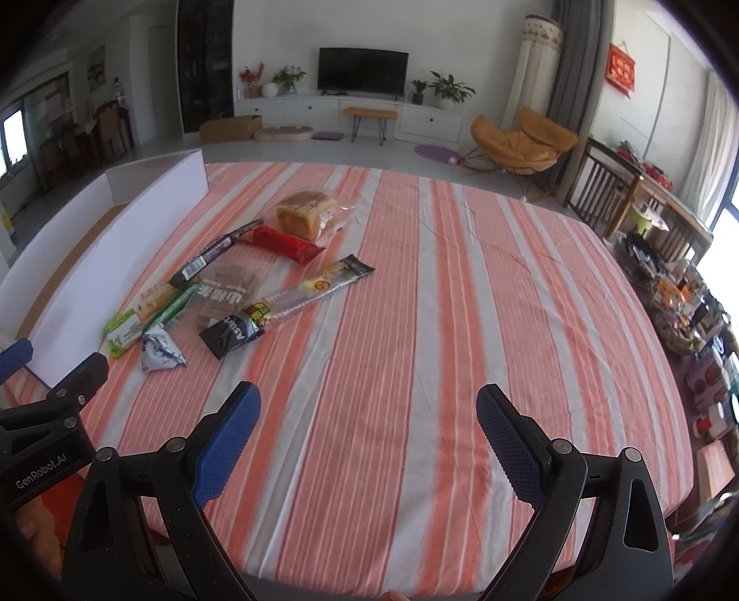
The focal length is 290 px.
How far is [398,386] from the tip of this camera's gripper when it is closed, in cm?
12.9

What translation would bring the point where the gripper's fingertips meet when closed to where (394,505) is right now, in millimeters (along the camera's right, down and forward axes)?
(21, 116, 49)

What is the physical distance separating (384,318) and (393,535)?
0.694 feet

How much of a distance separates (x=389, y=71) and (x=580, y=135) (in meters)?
1.80

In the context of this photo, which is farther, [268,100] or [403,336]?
[268,100]

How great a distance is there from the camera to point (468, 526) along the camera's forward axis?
6.47 inches

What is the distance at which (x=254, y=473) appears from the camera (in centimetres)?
18.3

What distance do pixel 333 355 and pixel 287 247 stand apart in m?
0.16

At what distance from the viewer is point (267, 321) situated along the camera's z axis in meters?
0.27

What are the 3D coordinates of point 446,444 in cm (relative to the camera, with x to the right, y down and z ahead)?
(6.9, 11.8, 21.4)

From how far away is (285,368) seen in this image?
0.823ft

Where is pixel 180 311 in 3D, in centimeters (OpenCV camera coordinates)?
(-21.4, 0.7, 27.8)

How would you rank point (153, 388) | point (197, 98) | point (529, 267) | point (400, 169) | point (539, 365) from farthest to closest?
point (197, 98)
point (400, 169)
point (529, 267)
point (539, 365)
point (153, 388)

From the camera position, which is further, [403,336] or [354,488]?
[403,336]

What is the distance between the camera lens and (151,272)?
31.5cm

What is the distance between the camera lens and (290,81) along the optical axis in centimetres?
213.5

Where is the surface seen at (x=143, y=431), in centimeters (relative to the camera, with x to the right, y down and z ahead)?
(-20.4, 11.5, 18.3)

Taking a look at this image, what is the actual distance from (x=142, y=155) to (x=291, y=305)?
3773mm

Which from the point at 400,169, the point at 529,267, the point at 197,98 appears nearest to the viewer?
the point at 529,267

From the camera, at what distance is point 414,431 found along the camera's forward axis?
8.75 inches

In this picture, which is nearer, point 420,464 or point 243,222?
point 420,464

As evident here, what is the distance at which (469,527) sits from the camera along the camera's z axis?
0.16 meters

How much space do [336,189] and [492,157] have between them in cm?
164.5

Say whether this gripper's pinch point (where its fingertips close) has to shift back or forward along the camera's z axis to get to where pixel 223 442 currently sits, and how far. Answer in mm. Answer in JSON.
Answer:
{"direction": "back", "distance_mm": 55}

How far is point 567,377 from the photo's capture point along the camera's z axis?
0.868 ft

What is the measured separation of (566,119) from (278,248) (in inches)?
101.14

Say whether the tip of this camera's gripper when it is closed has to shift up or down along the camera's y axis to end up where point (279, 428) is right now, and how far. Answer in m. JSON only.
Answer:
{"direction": "down", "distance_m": 0.065}
